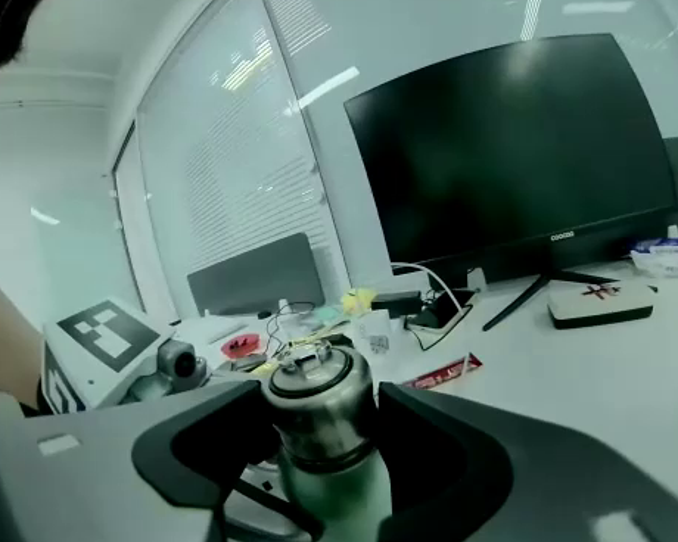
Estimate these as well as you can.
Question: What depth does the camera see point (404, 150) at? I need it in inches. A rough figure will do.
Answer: 14 in

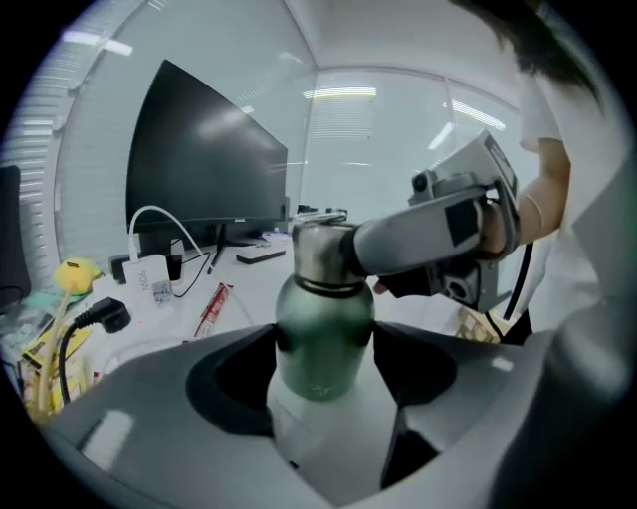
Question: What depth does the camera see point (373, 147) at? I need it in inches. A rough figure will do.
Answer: 37 in

